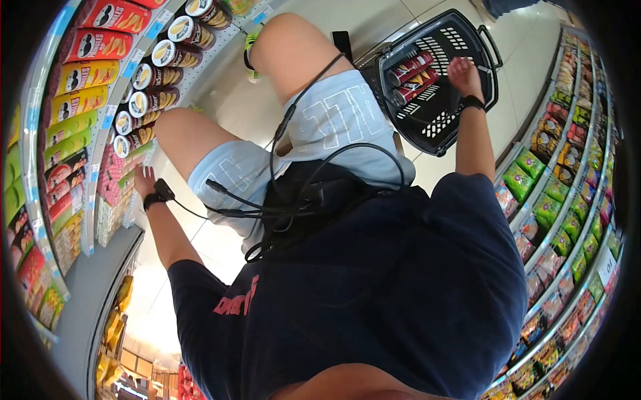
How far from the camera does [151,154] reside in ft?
2.211

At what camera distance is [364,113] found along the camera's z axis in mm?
308

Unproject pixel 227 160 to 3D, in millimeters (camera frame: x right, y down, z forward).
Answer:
(-167, -58, 356)

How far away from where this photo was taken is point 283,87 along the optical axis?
306 millimetres

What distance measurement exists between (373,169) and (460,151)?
0.669 feet

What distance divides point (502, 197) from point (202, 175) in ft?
5.844

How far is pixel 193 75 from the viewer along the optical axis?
56.7 centimetres

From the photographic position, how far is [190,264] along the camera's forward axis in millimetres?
331

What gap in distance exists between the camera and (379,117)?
330mm

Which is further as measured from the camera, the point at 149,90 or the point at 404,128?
the point at 404,128

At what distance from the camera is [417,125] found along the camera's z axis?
689 mm

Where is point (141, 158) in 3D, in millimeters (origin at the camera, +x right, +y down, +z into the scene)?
(-738, -138, 623)

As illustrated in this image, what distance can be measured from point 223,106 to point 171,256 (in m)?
0.626

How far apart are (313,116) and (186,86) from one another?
1.993 ft

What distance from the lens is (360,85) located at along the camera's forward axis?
301mm

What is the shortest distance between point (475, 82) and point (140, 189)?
942mm

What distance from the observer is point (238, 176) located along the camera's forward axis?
360 mm

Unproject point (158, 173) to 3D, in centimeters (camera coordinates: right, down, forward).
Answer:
(-75.2, -8.1, 76.3)

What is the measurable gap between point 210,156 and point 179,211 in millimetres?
1063

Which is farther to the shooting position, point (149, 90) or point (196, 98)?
point (196, 98)

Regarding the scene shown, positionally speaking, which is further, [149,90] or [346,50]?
[346,50]
